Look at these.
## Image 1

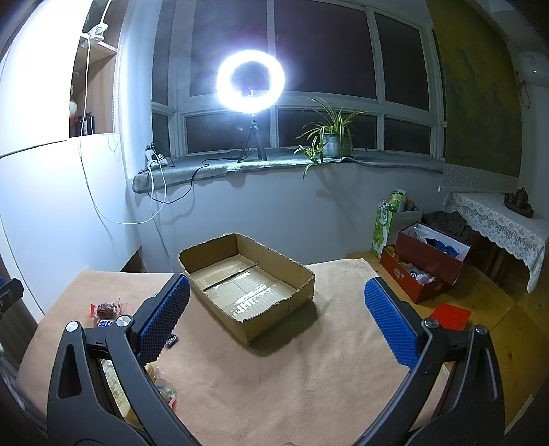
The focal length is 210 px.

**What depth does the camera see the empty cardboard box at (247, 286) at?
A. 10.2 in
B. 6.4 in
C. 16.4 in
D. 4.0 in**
C.

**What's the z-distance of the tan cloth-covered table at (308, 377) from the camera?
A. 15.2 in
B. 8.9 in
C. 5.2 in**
B.

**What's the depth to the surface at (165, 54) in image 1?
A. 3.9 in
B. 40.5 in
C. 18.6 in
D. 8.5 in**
B.

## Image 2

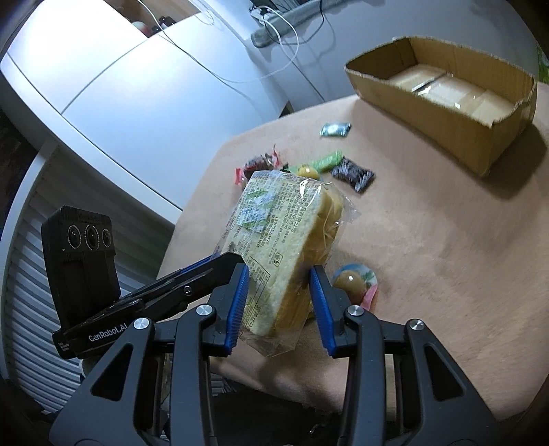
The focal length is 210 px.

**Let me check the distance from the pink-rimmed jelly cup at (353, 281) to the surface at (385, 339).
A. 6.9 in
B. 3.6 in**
B.

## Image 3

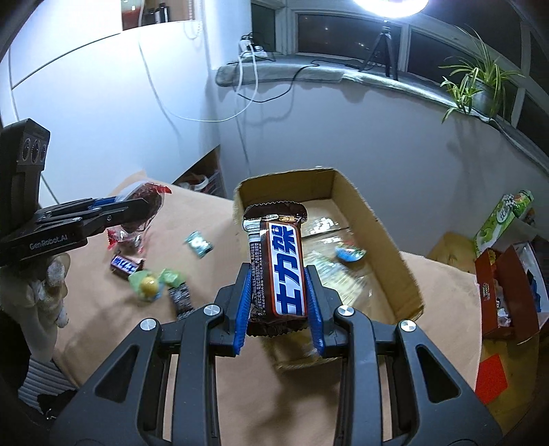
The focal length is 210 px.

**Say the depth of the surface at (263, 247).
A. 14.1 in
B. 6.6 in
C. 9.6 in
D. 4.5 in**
D.

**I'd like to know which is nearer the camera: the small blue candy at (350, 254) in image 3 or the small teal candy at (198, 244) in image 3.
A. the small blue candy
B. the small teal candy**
A.

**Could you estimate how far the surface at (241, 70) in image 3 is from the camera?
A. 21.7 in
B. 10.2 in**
A.

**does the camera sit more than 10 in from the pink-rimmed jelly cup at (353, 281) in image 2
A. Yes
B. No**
B.

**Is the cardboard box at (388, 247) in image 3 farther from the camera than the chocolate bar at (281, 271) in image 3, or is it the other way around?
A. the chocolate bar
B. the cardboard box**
B.

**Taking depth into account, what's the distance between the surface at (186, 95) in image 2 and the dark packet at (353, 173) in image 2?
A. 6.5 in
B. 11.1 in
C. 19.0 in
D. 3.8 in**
C.

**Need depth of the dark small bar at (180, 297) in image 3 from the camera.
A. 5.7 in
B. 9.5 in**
B.

